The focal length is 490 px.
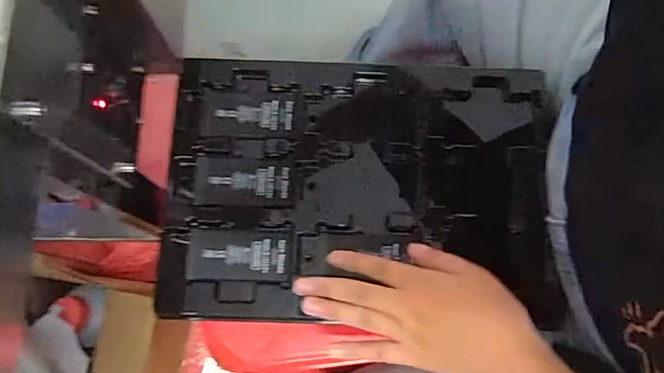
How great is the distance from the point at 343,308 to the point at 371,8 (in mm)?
938

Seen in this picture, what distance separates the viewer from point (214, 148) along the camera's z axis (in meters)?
0.425

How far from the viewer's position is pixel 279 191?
418 millimetres

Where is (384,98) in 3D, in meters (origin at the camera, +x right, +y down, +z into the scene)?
(0.047, -0.079, 0.440)

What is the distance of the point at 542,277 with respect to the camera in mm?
406

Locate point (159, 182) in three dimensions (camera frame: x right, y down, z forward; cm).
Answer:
(-14.5, -0.3, 40.9)

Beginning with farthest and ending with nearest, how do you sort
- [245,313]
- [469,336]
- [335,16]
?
[335,16] → [245,313] → [469,336]

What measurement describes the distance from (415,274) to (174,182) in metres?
0.213

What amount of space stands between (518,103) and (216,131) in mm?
272

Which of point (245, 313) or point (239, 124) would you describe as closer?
point (245, 313)

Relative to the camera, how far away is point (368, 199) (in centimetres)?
41.9

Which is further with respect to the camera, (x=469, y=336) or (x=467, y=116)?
(x=467, y=116)

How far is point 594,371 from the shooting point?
0.382m

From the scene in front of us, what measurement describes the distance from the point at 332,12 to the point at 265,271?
2.892 ft

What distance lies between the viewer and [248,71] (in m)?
0.440

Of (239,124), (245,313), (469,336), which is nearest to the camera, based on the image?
(469,336)

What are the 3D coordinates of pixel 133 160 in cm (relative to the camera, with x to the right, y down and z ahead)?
(-15.3, -2.0, 37.4)

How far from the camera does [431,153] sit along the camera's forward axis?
0.428m

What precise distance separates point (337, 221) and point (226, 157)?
11.1 cm

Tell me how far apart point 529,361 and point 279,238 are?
0.207 metres

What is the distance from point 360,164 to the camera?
1.395ft

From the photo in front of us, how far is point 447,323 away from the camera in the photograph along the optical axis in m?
0.346

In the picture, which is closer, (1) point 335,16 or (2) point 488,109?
(2) point 488,109
